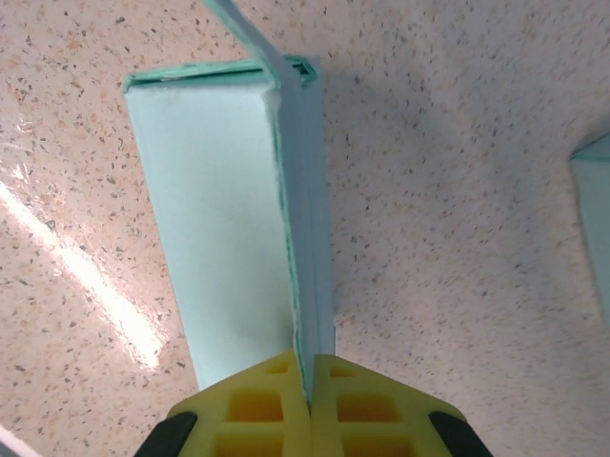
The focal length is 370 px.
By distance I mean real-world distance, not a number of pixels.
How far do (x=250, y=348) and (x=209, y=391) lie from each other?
3.8 cm

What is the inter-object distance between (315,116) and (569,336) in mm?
270

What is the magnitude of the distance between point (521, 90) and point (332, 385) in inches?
9.45

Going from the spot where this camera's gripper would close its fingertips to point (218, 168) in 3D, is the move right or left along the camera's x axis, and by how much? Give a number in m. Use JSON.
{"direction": "left", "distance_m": 0.021}

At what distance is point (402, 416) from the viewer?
6.2cm

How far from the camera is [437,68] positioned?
0.218 meters

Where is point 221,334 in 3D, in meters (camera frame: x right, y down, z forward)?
(-0.025, 0.030, 0.108)

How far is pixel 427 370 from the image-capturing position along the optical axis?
10.68 inches

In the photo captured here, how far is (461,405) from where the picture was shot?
28.7 cm

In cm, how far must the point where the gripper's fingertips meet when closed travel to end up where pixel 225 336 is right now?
2.9

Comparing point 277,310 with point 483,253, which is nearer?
point 277,310

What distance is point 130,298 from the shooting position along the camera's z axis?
21.0cm

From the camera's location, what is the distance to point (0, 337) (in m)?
0.198

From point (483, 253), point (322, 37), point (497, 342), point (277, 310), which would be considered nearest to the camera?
point (277, 310)

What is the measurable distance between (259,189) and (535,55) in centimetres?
23.4

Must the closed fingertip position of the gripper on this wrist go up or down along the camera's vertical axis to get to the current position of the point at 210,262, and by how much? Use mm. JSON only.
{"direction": "up", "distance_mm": 27}

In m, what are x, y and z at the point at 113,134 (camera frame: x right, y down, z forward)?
(-0.098, -0.050, 0.188)

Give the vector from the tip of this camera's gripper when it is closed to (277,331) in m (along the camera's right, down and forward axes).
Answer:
(-0.009, -0.008, 0.008)

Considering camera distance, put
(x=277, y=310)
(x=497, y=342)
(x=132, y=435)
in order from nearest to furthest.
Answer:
(x=277, y=310) → (x=132, y=435) → (x=497, y=342)

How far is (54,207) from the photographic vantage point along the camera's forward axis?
0.189 m

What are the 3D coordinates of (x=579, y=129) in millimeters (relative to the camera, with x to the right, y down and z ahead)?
(186, -70, 251)

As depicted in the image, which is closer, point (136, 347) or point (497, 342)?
point (136, 347)

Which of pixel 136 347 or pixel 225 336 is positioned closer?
pixel 225 336

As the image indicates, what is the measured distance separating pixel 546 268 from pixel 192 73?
285 millimetres

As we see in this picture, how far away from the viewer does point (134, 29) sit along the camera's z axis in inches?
7.04

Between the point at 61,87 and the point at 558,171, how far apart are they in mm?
303

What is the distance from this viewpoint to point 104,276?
0.203 metres
